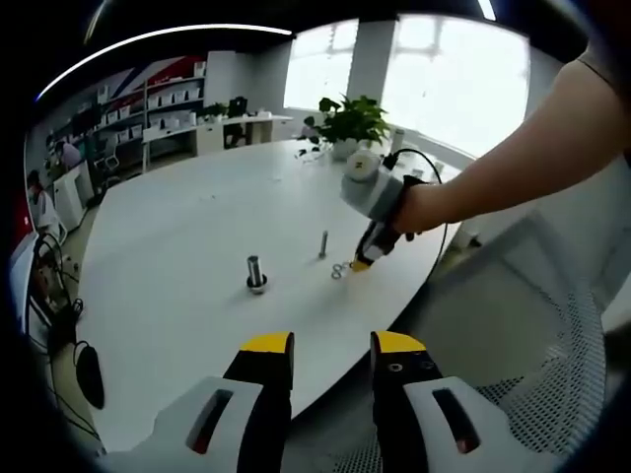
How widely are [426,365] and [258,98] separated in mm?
5537

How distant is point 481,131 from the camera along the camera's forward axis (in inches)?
65.43

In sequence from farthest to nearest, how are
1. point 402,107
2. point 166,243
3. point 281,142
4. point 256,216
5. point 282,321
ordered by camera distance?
point 402,107
point 281,142
point 256,216
point 166,243
point 282,321

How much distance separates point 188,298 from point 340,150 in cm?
97.0

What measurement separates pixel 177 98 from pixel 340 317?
5.65m

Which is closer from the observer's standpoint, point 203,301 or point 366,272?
point 203,301

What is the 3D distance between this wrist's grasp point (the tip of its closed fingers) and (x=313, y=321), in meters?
0.20

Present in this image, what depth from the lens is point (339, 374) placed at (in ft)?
0.79

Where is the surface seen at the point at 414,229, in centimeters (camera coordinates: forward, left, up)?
(25.1, -10.9, 1.5)

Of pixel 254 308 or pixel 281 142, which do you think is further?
pixel 281 142

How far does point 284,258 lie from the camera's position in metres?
0.41

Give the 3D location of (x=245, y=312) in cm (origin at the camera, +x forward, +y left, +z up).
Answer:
(29.6, 13.2, -11.4)

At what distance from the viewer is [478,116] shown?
1599 millimetres

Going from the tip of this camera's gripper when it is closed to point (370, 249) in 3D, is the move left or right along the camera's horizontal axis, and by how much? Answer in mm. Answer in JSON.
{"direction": "right", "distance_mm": 60}

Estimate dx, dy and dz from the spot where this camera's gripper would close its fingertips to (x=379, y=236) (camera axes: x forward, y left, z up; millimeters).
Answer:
(147, -69, 55)

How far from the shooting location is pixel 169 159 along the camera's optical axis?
10.525 feet

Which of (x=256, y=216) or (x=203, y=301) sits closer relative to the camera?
(x=203, y=301)

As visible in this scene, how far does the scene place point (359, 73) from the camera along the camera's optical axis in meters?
2.17

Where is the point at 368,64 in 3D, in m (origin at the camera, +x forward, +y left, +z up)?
(2.033, -0.527, 2.370)

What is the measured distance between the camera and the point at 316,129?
2.968 feet

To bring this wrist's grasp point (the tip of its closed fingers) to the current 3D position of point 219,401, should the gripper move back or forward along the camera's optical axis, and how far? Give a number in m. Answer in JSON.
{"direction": "back", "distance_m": 0.076}

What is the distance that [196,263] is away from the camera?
356 mm

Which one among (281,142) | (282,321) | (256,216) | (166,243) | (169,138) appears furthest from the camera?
(169,138)

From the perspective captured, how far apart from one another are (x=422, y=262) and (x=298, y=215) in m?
0.33

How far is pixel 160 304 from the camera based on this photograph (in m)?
0.26

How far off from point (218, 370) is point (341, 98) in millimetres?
3736

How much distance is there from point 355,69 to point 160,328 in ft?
10.63
